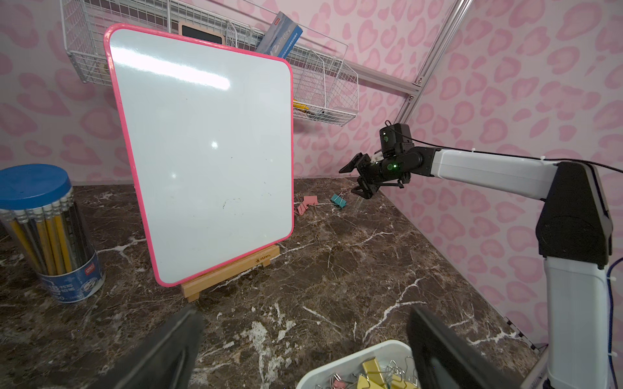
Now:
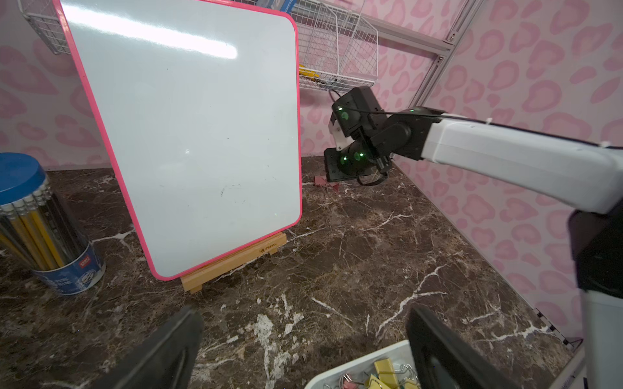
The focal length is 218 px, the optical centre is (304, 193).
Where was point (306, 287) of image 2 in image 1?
[297, 297]
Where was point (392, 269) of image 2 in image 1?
[376, 281]
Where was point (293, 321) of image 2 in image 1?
[286, 328]
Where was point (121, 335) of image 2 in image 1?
[120, 342]
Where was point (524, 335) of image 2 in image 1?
[495, 340]
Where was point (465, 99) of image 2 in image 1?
[434, 131]
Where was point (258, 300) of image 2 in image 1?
[252, 309]
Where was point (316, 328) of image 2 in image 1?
[308, 335]
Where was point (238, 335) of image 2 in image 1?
[233, 341]
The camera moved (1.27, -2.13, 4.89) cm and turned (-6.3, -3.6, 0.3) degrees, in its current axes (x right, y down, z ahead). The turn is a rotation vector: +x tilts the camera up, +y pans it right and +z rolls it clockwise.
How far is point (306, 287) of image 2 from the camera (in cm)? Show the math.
Match in image 1: (297, 297)
Lens distortion: small, but non-square pixels can throw off triangulation
Estimated depth ≈ 43.2 cm
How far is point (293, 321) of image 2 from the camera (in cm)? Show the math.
Match in image 1: (286, 328)
Lens distortion: small, but non-square pixels can throw off triangulation
Estimated depth ≈ 38.6 cm
